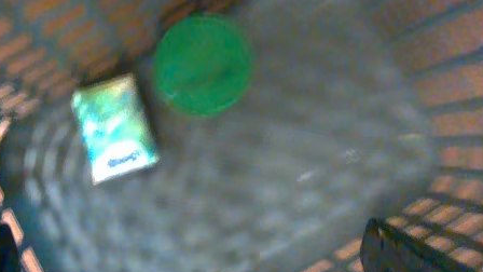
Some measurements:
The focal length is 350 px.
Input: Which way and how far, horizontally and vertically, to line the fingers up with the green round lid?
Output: right: 0.8 cm; up: 0.8 cm
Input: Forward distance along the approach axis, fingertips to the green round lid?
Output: 16.7 cm
